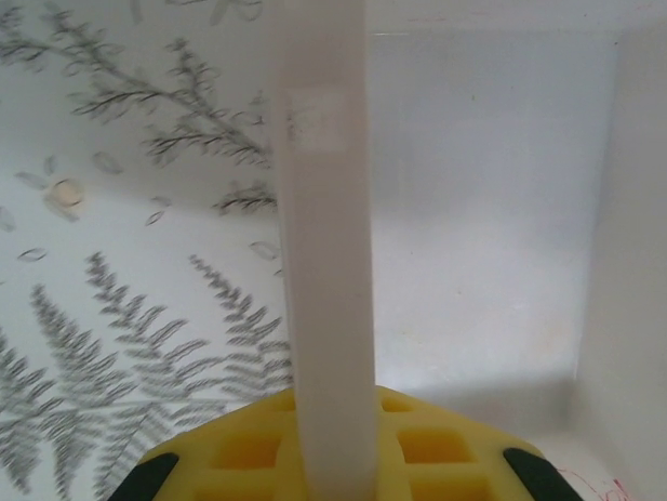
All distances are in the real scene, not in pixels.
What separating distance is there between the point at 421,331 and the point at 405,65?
0.086 m

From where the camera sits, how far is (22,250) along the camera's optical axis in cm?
12.2

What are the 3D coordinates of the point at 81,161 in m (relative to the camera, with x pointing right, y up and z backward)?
(-0.072, 0.025, -0.119)

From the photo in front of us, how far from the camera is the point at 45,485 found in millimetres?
140

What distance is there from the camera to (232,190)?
0.419ft

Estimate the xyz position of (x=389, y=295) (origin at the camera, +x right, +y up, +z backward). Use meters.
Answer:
(0.019, -0.015, -0.141)

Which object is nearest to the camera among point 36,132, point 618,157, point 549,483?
point 549,483

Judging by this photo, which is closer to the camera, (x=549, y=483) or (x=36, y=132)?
(x=549, y=483)

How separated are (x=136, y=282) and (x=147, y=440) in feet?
0.186

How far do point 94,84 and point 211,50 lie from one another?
34 millimetres

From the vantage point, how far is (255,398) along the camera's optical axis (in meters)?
0.145

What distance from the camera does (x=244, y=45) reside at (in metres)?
0.119

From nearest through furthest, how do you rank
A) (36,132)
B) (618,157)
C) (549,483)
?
(549,483)
(36,132)
(618,157)

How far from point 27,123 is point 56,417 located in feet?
0.301

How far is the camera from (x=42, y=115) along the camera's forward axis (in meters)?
0.115

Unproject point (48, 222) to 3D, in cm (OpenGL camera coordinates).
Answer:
(-8.4, 0.8, -12.2)

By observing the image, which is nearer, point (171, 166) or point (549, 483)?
point (549, 483)

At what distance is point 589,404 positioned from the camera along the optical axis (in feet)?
0.518

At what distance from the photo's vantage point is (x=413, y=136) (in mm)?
129

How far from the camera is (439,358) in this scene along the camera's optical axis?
0.149 metres

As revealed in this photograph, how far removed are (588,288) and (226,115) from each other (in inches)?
5.38

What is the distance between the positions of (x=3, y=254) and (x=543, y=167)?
0.168 metres

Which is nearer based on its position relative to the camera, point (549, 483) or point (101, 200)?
point (549, 483)
